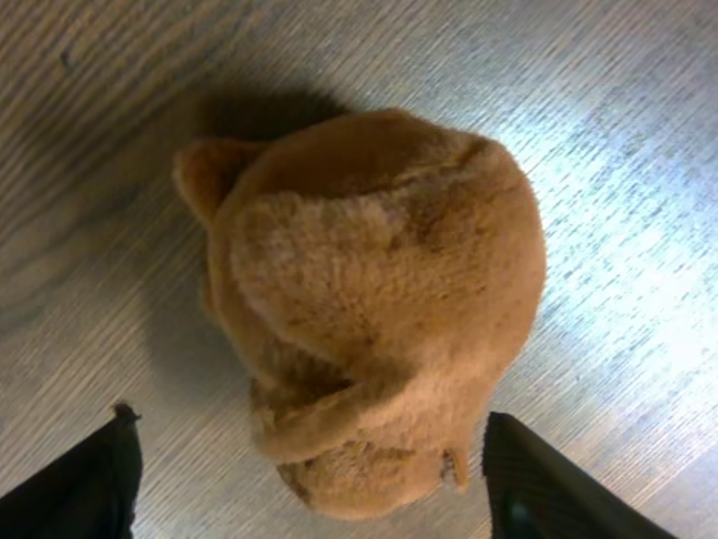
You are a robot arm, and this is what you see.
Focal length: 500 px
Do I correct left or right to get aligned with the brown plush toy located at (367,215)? right
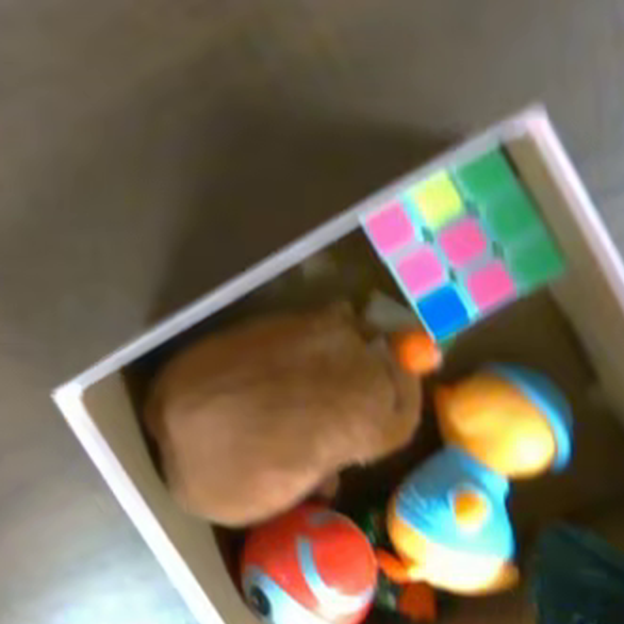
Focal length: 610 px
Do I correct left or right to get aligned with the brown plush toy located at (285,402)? right
